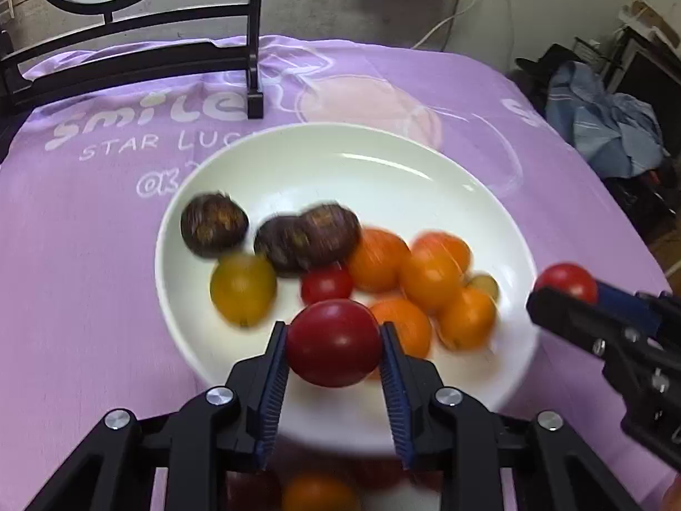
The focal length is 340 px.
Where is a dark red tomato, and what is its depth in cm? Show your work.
Position in the image: (333, 347)
Endpoints: (286, 343), (381, 343)
Size in the image = 381 - 286 = 95 px
Actual size ≈ 3.0 cm
Depth = focal length * actual size / size in the image = 340 * 3.0 / 95 = 10.7 cm
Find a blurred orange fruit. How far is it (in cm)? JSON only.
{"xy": [321, 505], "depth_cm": 11.8}
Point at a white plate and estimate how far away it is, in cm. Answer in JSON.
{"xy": [382, 161], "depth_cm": 28.9}
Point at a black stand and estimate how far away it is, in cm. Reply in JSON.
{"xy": [116, 61], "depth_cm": 29.9}
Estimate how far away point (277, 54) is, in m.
0.432
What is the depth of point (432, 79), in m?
0.429
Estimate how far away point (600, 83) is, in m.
0.837
